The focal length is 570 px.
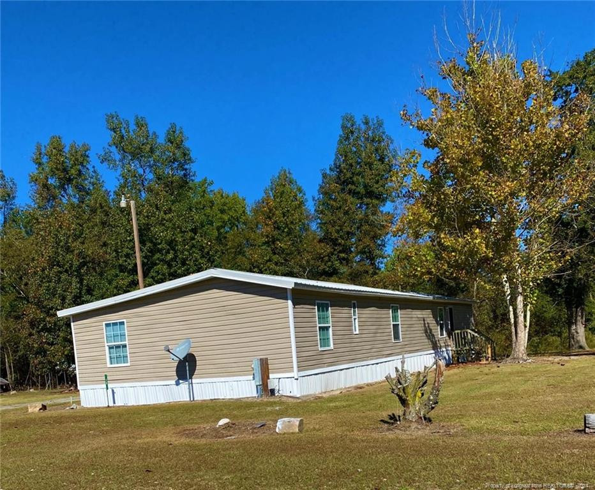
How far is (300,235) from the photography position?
3569 centimetres

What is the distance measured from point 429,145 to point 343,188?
15591 millimetres

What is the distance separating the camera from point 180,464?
6.61 metres

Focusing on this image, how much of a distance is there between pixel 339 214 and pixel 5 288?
18639 millimetres

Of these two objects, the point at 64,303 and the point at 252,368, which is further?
the point at 64,303

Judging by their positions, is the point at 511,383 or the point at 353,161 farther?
the point at 353,161

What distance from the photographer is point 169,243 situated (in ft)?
94.7

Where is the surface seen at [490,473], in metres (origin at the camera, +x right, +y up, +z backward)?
(1.80, -2.14, -5.36)

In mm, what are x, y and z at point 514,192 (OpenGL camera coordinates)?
(6620, 1604, -17453)

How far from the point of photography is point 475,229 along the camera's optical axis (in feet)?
58.3

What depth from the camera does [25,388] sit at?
94.9ft

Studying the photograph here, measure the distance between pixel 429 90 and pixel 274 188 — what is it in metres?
20.6

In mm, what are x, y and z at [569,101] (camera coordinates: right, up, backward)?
(10882, 5754, -22906)

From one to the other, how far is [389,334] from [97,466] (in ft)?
40.3

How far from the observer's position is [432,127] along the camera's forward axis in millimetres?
19828

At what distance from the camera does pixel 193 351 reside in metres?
14.5

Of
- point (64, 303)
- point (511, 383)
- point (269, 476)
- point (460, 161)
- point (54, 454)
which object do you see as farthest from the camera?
point (64, 303)

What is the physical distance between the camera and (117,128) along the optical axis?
129 ft

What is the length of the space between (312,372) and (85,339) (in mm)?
6810

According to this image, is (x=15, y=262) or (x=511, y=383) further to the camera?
(x=15, y=262)

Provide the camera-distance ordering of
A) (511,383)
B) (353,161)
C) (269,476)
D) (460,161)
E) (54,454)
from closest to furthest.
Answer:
(269,476), (54,454), (511,383), (460,161), (353,161)

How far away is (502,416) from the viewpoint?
8578 millimetres

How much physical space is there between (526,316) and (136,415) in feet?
46.2
